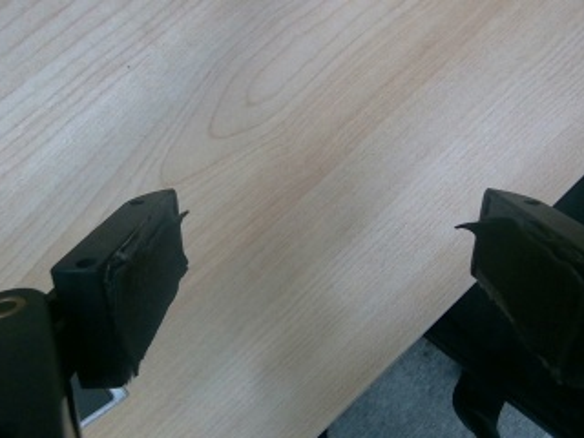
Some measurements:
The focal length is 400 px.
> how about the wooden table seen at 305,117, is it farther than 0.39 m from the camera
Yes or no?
No.
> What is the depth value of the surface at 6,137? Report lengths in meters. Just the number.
0.167
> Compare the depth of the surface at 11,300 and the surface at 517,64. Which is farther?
surface at 517,64
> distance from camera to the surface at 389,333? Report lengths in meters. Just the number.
0.179
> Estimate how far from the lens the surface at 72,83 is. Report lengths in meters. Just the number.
0.168
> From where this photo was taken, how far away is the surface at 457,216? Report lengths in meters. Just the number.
0.180
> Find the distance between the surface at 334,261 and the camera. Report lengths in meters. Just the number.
0.177
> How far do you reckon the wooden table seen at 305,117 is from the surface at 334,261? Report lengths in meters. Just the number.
0.065
